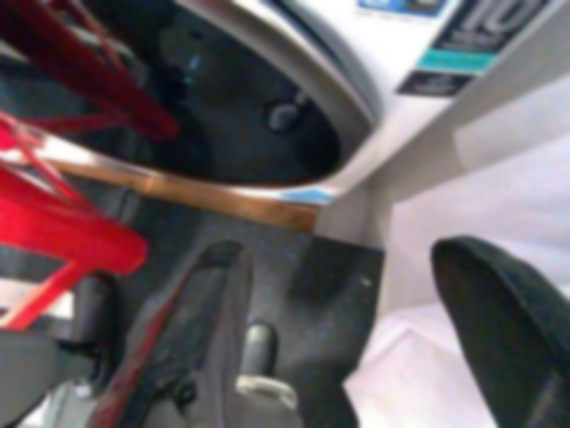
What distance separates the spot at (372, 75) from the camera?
About 233 millimeters.
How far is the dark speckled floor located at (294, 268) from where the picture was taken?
Depth: 640 millimeters.
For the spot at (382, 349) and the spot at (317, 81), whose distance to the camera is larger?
My answer is the spot at (382, 349).
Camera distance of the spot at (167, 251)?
Looks like 628 millimeters.
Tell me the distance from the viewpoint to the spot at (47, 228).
Looks like 419 millimeters.
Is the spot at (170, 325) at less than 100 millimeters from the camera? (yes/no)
yes
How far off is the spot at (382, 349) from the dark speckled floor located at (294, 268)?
Just about 377 millimeters.
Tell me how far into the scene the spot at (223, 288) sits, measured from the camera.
70 millimeters, roughly.
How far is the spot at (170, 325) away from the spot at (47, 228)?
The distance is about 441 millimeters.
